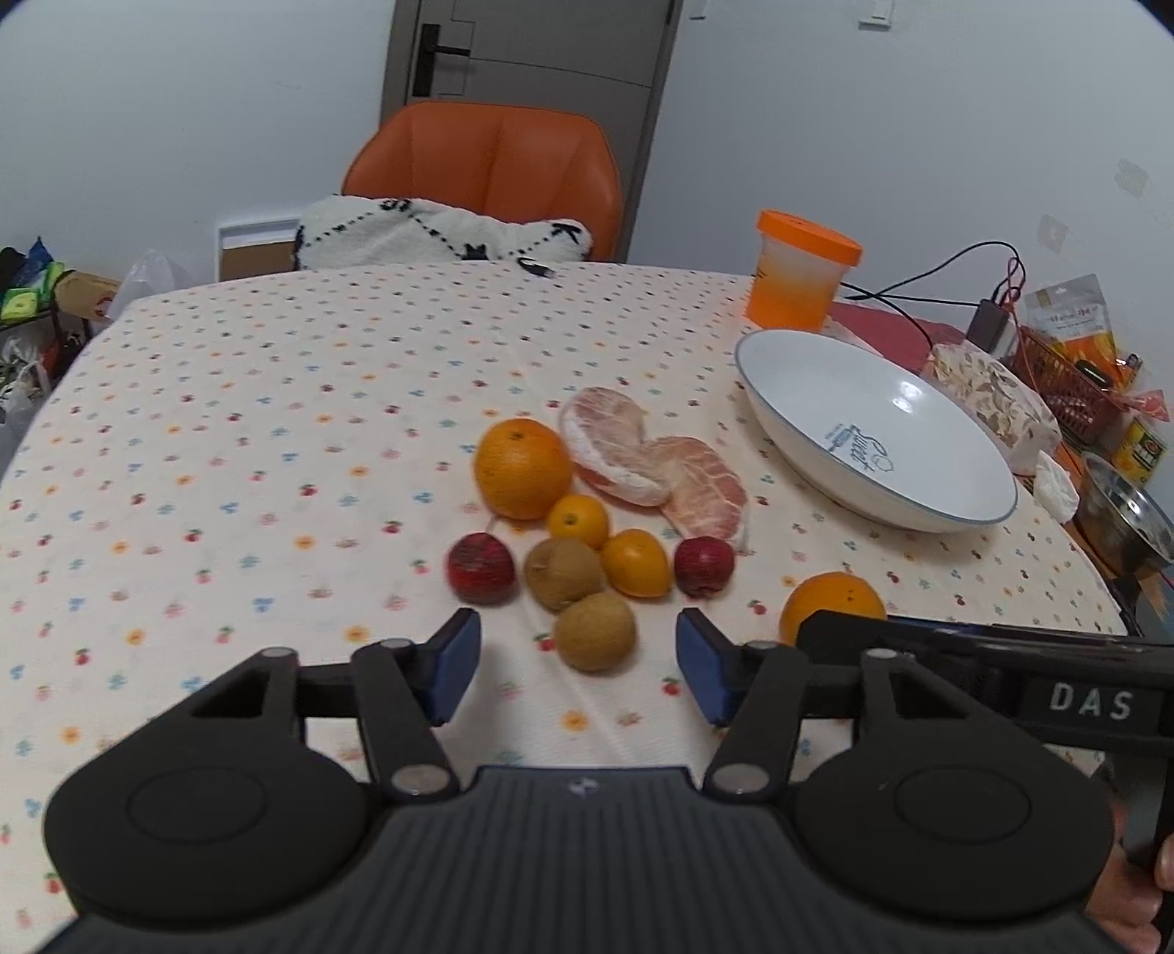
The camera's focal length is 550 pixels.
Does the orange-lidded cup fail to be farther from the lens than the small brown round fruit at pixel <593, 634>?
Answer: No.
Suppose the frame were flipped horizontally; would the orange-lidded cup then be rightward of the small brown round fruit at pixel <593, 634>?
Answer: No.
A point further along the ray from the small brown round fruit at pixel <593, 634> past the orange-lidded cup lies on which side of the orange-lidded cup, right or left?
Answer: Right.
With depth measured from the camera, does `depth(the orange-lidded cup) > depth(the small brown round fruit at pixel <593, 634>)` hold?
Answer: Yes.
